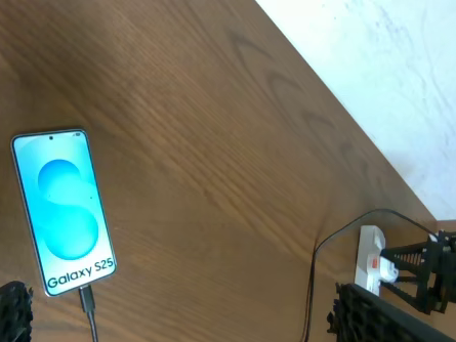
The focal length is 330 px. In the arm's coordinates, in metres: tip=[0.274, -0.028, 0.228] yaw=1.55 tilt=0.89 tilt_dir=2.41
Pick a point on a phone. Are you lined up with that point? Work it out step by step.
Phone: at (74, 251)
Spot straight below the gripper: (2, 261)
Gap right in the image: about 0.058 m
Gap up in the image: about 0.009 m
Image right, in the arm's axes = (cos(yaw), sin(yaw)) = (cos(1.55), sin(1.55)) = (0.021, 1.000)
Image up, in the arm's axes = (-sin(yaw), cos(yaw)) = (-1.000, 0.021)
Move = gap right * image right + gap up * image up = 0.058 * (0.021, 1.000) + 0.009 * (-1.000, 0.021) = (-0.008, 0.058) m
Target = tip + move = (0.274, -0.028) + (-0.008, 0.058) = (0.266, 0.030) m
Length of the move = sqrt((-0.008)^2 + 0.058^2) = 0.059 m
Lined up (within 0.02 m)? 0.059 >= 0.02, so no
